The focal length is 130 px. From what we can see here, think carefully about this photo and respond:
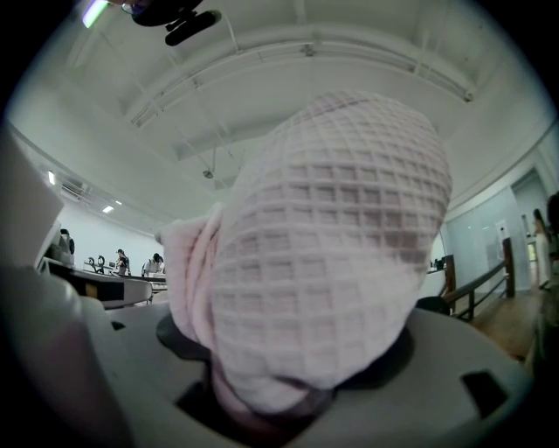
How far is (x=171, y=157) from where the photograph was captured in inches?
83.51

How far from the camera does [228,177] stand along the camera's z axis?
127.15 inches

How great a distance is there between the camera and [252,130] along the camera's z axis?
80.72 inches

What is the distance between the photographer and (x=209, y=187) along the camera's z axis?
10.978 feet

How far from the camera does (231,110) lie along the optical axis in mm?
1650

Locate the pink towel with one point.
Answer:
(323,255)

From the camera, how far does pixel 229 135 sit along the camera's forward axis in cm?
205.8

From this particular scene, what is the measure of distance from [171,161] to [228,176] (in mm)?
1407

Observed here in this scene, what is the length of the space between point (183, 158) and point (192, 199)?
998mm

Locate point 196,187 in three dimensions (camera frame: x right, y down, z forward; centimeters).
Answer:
(-218.9, -94.9, 297.7)

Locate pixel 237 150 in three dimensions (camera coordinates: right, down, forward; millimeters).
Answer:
(-917, -1541, 2464)

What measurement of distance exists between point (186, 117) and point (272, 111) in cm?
147.9

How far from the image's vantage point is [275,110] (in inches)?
68.56

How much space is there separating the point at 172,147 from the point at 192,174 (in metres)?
0.84

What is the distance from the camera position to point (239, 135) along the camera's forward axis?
6.853ft
